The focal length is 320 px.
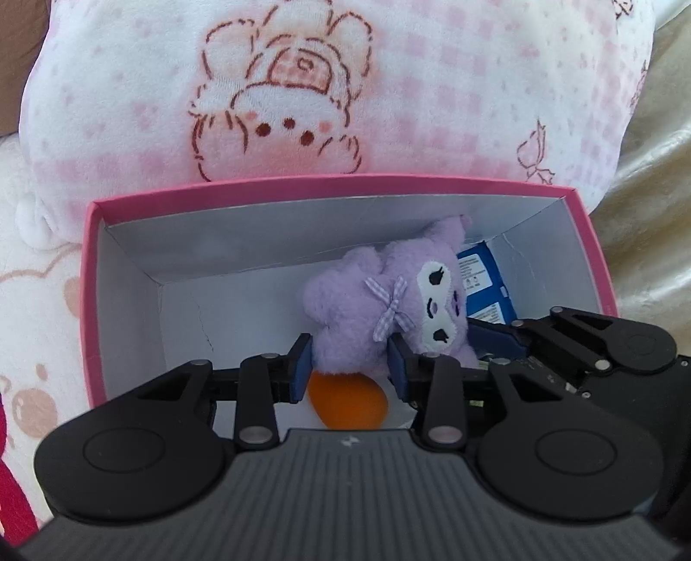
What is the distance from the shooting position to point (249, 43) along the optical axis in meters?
0.123

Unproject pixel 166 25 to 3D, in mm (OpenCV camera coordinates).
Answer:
(-88, -117, 102)

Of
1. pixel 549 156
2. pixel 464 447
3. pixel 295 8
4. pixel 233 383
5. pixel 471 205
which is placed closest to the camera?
pixel 464 447

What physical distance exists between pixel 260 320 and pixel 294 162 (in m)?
0.097

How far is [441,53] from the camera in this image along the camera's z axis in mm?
157

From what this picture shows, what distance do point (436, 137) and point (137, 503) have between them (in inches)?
8.63

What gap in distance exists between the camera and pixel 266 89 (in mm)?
138

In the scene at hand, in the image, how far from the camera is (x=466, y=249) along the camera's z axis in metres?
0.248

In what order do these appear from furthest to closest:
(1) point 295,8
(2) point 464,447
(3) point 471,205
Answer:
(3) point 471,205, (1) point 295,8, (2) point 464,447

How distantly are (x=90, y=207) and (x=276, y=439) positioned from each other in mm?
92

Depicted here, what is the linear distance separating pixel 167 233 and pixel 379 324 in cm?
9.6

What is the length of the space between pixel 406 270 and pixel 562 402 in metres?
0.093

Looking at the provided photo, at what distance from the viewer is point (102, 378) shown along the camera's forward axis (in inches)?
2.89

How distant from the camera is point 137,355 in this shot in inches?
4.54

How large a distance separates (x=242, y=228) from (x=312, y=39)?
0.102 m

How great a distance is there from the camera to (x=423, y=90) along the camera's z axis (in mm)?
169

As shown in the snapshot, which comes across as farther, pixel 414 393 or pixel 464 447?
pixel 414 393

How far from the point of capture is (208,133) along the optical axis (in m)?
0.138

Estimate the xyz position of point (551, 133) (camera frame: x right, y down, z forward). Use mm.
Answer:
(171, -115, 216)

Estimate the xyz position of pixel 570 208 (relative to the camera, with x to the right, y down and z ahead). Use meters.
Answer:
(0.156, -0.043, 0.187)

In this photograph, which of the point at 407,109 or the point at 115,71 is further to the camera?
the point at 407,109

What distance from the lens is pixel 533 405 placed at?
65 millimetres

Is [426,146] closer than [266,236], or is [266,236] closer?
[266,236]
